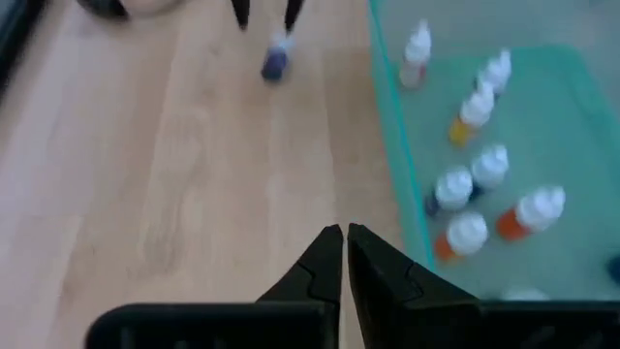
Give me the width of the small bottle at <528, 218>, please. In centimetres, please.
2.1 cm
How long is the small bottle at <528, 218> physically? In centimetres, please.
4.3 cm
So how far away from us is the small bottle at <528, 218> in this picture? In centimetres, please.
17.0 cm
